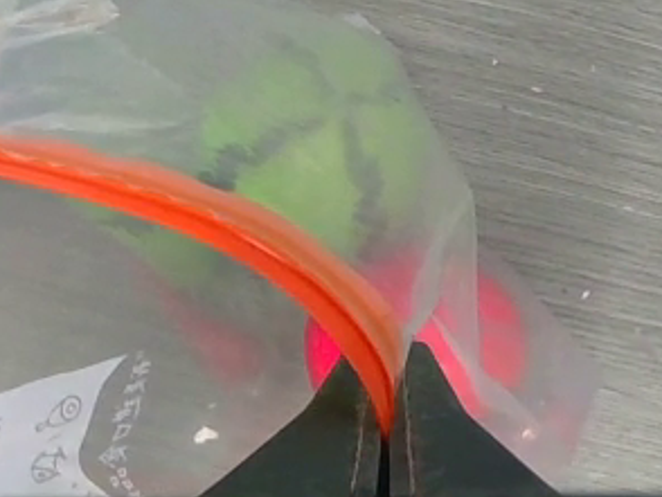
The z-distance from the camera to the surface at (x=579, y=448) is 362 millimetres.
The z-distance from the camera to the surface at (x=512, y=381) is 367 millimetres.
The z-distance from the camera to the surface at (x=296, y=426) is 104 millimetres.
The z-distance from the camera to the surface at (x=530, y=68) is 379 millimetres.
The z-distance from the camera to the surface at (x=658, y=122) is 372 millimetres.
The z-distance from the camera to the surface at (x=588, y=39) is 378 millimetres.
